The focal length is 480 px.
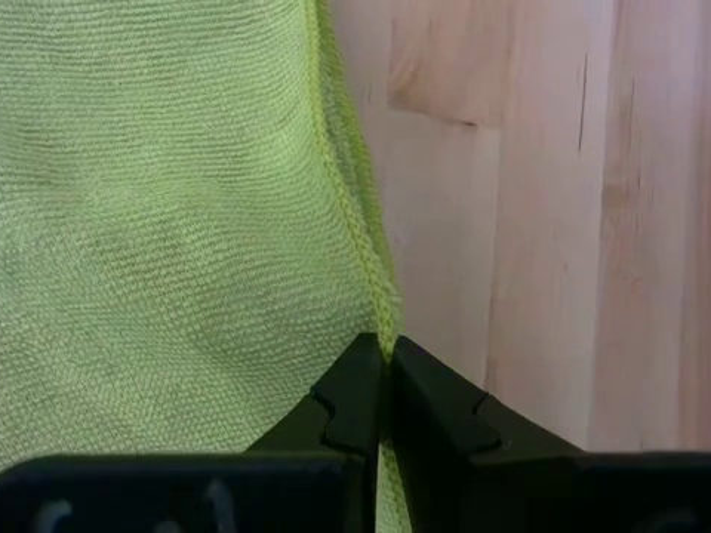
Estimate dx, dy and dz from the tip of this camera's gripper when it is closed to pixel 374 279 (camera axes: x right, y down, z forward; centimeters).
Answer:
(-0.2, -1.7, 1.1)

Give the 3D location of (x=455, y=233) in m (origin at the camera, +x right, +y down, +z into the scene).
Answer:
(0.034, -0.011, 0.165)

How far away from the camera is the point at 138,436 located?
114 mm

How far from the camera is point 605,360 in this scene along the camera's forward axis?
185mm

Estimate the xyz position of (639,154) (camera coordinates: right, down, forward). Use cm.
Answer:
(11.2, -4.4, 19.2)

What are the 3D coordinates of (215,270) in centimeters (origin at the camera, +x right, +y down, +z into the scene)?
(-3.5, 0.1, 11.8)

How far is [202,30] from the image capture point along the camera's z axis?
0.130m

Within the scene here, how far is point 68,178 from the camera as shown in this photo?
4.58 inches

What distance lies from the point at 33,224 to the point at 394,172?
10.3 cm

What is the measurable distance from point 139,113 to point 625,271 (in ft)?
0.588

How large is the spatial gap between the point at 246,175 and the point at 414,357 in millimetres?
70

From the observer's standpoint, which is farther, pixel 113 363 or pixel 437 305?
pixel 437 305

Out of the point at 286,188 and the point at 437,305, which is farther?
the point at 437,305

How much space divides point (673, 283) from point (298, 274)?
6.35 inches

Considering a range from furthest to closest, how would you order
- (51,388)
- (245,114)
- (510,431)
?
1. (245,114)
2. (51,388)
3. (510,431)

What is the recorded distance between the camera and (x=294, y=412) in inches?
2.68

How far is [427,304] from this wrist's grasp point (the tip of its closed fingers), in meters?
0.055

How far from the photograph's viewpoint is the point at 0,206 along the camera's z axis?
4.26 inches

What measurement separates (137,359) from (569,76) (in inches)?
6.94

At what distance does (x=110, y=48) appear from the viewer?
122 millimetres

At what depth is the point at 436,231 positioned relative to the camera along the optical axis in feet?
0.533

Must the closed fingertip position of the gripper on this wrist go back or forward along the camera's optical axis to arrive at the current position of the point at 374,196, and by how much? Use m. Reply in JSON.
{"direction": "forward", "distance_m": 0.039}

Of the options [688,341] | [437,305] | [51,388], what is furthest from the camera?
[688,341]

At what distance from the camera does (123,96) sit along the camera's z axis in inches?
4.84

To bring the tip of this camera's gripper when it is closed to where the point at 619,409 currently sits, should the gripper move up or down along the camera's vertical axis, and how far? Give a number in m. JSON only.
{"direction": "down", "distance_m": 0.035}

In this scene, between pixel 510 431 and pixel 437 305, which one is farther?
pixel 437 305

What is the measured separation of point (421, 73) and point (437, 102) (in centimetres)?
1.1
